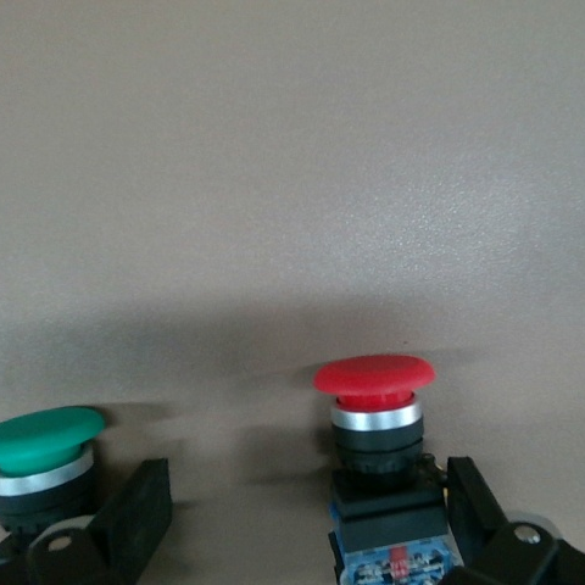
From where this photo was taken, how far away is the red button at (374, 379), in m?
0.150
